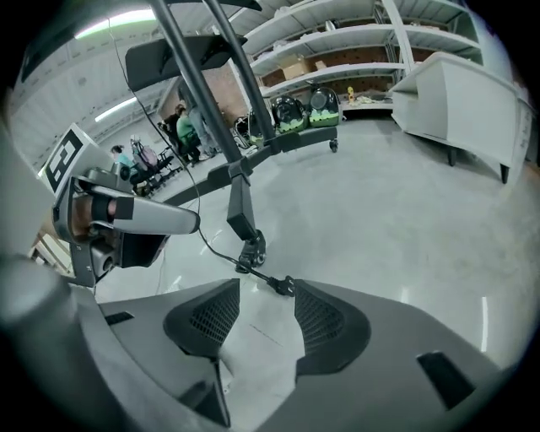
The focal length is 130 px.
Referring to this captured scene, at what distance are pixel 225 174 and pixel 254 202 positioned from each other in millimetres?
133

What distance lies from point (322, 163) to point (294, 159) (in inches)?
6.57

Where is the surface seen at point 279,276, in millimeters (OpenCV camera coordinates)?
(20, 105, 215)

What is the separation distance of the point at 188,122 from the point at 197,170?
1.225 meters

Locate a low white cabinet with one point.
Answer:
(460, 101)

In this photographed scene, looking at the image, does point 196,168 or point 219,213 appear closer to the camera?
point 219,213

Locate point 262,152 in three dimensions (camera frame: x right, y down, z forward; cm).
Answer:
(-2.0, -24.5, 45.6)

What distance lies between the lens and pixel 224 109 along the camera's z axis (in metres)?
2.308

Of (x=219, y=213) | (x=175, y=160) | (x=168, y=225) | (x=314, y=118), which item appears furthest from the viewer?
(x=175, y=160)

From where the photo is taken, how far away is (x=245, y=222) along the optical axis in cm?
18.5

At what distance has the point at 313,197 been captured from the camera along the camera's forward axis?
1.131ft

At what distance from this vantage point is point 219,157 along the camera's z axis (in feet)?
5.761

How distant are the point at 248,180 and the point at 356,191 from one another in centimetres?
29.7

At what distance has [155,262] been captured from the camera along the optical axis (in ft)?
1.178

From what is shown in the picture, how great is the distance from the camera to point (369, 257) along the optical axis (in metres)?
0.179

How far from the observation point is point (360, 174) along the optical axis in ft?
1.157

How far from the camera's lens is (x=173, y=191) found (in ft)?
4.329
